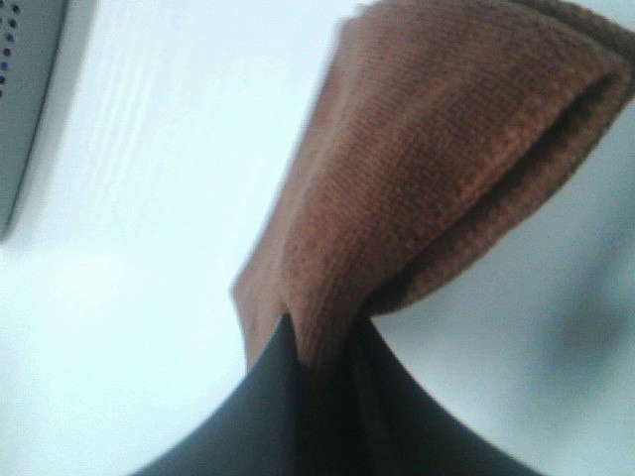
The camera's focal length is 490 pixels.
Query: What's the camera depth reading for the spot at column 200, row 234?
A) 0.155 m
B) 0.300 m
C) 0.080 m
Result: B) 0.300 m
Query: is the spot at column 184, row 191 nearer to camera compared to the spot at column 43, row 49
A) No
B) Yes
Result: B) Yes
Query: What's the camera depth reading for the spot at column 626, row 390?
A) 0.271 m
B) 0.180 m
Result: B) 0.180 m
